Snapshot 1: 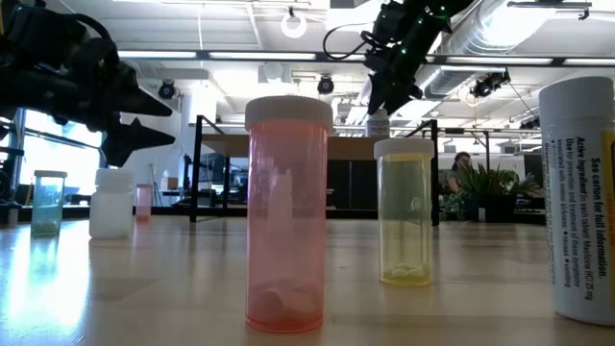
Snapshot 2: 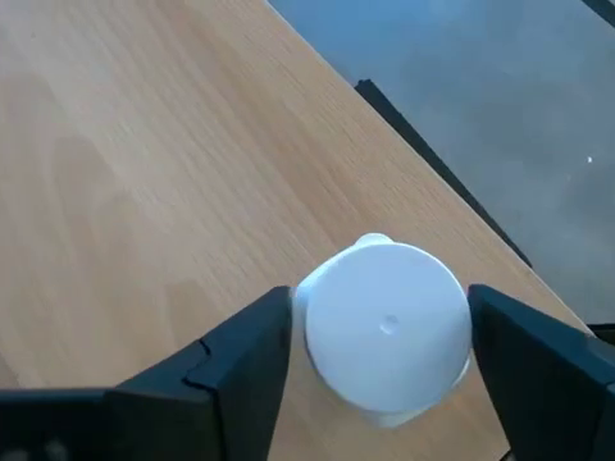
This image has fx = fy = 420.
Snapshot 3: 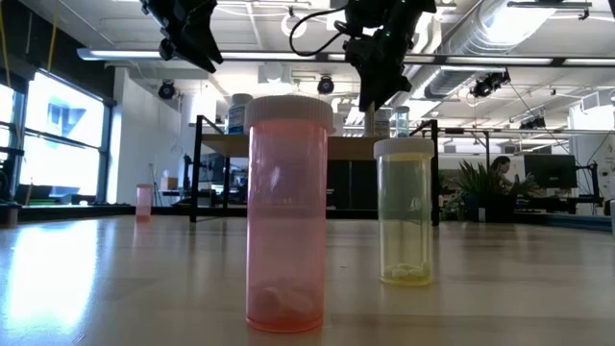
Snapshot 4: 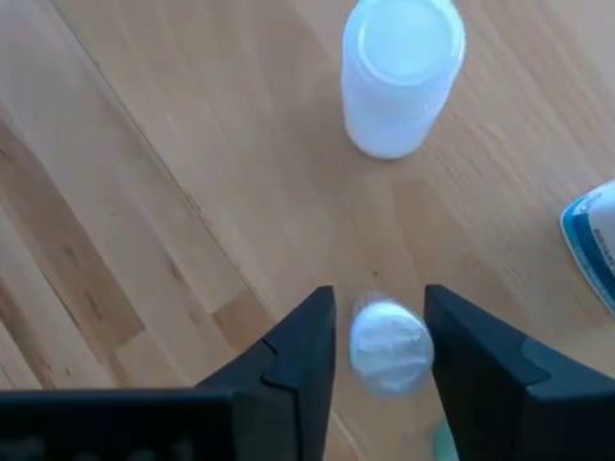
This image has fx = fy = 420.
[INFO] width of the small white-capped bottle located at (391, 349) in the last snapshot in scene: 1.7 cm
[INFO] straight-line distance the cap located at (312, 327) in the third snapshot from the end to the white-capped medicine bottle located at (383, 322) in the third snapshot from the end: 1.6 cm
